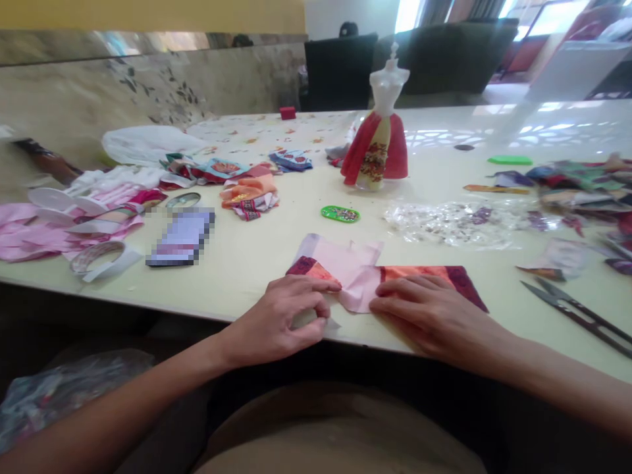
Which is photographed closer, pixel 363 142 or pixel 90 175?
pixel 363 142

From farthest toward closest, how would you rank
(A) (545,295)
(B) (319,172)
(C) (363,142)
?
(B) (319,172) → (C) (363,142) → (A) (545,295)

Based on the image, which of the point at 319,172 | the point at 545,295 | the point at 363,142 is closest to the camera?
the point at 545,295

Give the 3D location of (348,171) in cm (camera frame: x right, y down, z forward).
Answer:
(6.8, -17.8, 42.9)

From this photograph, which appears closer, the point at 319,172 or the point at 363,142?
the point at 363,142

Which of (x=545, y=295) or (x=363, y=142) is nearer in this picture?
(x=545, y=295)

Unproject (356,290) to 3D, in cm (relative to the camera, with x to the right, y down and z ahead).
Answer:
(5.4, 9.5, 27.1)

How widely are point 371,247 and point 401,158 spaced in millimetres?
267

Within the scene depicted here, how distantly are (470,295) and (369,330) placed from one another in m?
0.14

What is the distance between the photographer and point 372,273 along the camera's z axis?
0.959ft

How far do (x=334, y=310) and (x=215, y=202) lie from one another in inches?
15.83

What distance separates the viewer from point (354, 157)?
408 mm

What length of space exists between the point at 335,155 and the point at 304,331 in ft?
1.85

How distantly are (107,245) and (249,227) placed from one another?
0.26 m

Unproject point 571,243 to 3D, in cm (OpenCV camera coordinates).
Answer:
(39.2, 1.3, 32.0)

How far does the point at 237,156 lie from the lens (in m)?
0.67

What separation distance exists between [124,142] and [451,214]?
3.053 feet

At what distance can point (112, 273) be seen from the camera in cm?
32.7

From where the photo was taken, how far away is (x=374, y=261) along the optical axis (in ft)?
1.02

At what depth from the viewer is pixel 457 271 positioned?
286 mm

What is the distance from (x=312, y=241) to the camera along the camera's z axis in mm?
355

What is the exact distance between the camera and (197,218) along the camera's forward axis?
42.2 cm

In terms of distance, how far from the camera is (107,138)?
60.0 centimetres
